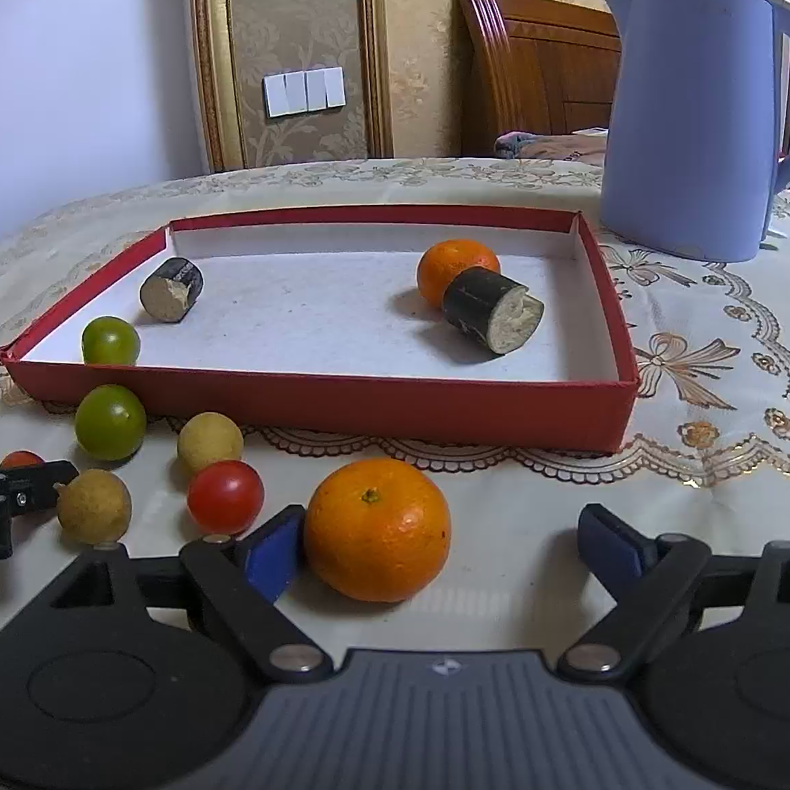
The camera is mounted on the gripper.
<question>Which of the tall blue kettle or the green tomato near [110, 420] is the shorter distance from the camera?</question>
<answer>the green tomato</answer>
<question>Which of the red-rimmed white tray or the large orange near [377, 524] is the shorter distance from the camera?</question>
<answer>the large orange</answer>
<question>distance from the red-rimmed white tray near [309, 325] to the green tomato near [110, 420]? Answer in millimetres.</question>
<answer>121 mm</answer>
